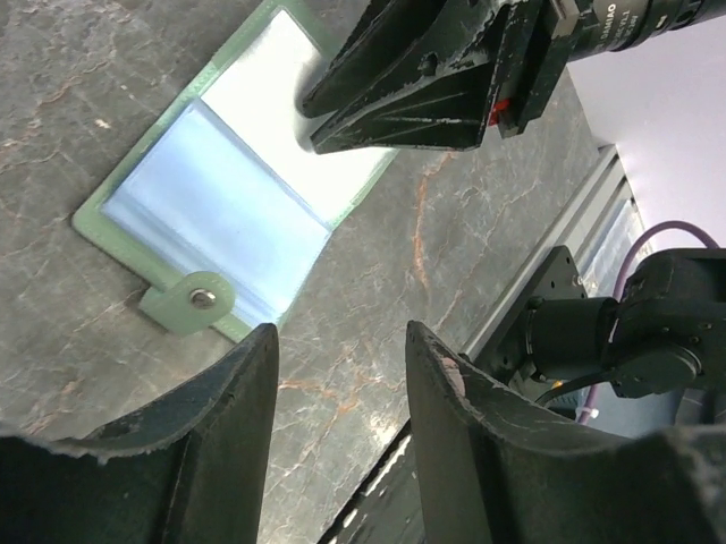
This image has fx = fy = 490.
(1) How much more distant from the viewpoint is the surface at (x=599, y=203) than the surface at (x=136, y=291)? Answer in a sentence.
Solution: The surface at (x=599, y=203) is farther by 33 centimeters.
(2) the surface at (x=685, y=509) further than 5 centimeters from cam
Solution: Nope
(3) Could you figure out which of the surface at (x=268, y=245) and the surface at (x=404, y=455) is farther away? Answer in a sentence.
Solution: It would be the surface at (x=404, y=455).
